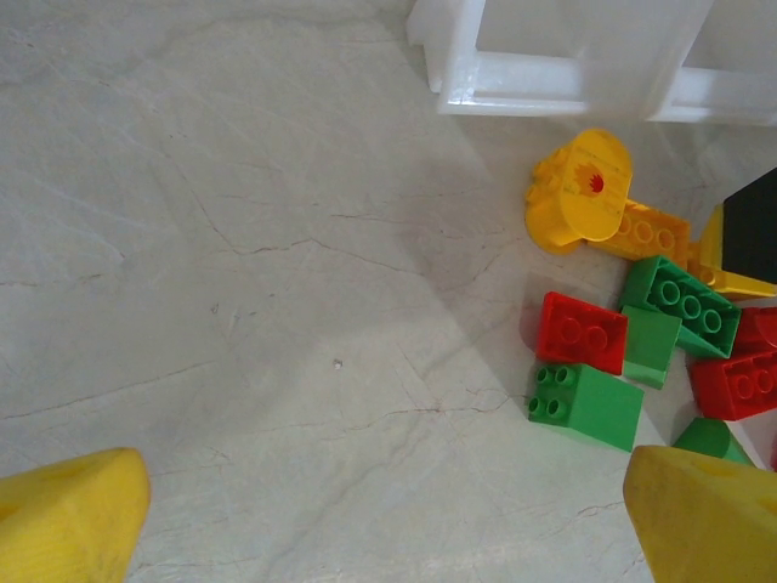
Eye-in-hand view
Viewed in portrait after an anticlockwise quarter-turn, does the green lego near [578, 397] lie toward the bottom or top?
top
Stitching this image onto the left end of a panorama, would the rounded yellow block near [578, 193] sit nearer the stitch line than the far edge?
yes
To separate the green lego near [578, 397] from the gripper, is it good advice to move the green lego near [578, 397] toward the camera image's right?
yes
